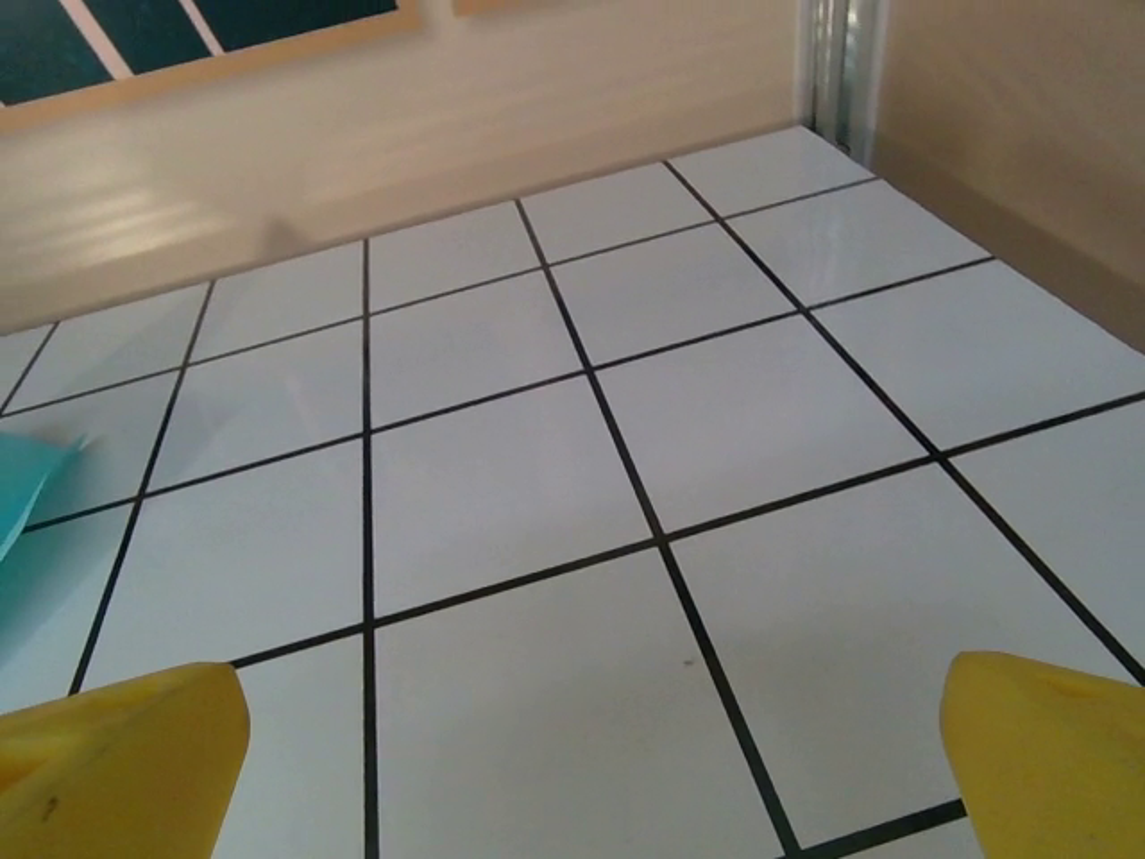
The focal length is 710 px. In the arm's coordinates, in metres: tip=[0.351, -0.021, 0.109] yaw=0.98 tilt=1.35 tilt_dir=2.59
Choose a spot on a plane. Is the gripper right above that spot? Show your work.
Plane: pixel (27, 487)
Spot straight below the gripper: below the image
Error right in the image ≈ -0.247 m
Error up in the image ≈ 0.164 m
Image right, in the arm's axes = (cos(yaw), sin(yaw)) = (cos(0.98), sin(0.98)) = (0.557, 0.830)
Image up, in the arm's axes = (-sin(yaw), cos(yaw)) = (-0.830, 0.557)
Move = error right * image right + error up * image up = -0.247 * (0.557, 0.830) + 0.164 * (-0.830, 0.557) = (-0.274, -0.114) m
New position = tip + move = (0.351, -0.021) + (-0.274, -0.114) = (0.077, -0.135) m
Distance to move = sqrt((-0.274)^2 + (-0.114)^2) = 0.297 m
Lined up (within 0.02 m)? 0.297 >= 0.02, so no
